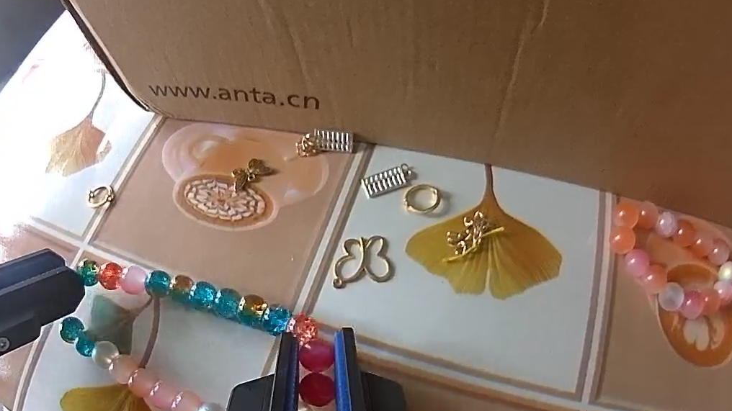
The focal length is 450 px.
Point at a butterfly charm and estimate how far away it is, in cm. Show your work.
Location: (365, 263)
Edges: (334, 265), (389, 257)
Size in the image = √((389 − 334)² + (265 − 257)²) = 56 px
Real size ≈ 1.8 cm
Depth = focal length × real size / size in the image = 450 × 1.8 / 56 = 14.5 cm
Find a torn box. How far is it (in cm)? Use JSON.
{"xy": [455, 3], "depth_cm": 9.5}
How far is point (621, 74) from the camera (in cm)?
9.3
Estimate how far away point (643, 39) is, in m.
0.080
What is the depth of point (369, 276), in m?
0.144
